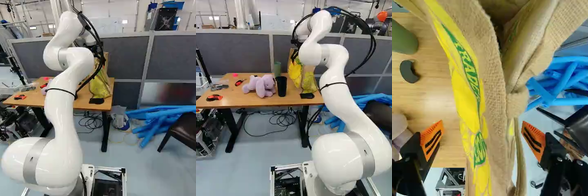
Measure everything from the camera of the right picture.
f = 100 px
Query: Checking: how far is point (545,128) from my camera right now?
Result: 126.4 centimetres from the camera.
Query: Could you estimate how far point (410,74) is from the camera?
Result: The camera is 31.2 centimetres from point (410,74).
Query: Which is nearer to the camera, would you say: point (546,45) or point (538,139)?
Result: It's point (546,45).
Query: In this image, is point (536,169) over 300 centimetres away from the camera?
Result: no
